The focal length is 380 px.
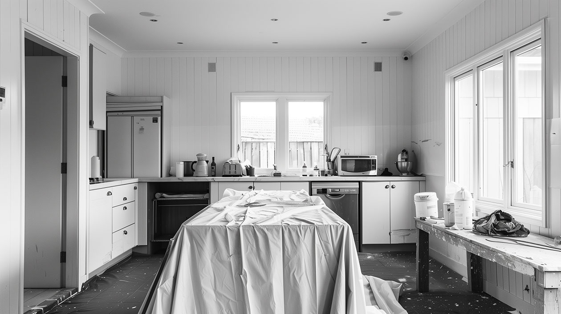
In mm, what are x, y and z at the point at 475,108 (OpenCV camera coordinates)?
(1951, -487, 3848)

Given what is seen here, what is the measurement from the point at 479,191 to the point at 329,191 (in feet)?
5.94

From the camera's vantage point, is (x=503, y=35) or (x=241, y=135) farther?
(x=241, y=135)

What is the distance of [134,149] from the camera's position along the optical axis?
518 centimetres

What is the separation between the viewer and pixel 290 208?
259 cm

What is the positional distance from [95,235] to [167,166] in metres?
1.73

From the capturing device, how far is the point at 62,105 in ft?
11.7

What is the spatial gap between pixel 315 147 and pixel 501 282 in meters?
3.07

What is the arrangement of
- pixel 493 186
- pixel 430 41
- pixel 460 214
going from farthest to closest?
pixel 430 41, pixel 493 186, pixel 460 214

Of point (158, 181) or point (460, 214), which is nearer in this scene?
point (460, 214)

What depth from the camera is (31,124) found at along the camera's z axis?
141 inches

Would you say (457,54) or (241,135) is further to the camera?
(241,135)

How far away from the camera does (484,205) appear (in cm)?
364

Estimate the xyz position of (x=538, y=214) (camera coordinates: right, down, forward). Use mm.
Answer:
(1965, 440, 2938)

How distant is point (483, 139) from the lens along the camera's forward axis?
3764mm

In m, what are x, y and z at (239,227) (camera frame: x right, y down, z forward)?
(-0.21, 0.37, 2.00)

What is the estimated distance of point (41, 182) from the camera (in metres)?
3.56

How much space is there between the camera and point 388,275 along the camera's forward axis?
158 inches

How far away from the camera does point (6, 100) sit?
8.57 feet

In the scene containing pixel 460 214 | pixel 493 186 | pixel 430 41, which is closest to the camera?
pixel 460 214

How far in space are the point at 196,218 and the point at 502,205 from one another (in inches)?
107

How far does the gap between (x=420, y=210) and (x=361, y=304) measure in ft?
6.06

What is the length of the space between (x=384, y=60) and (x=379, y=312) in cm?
405
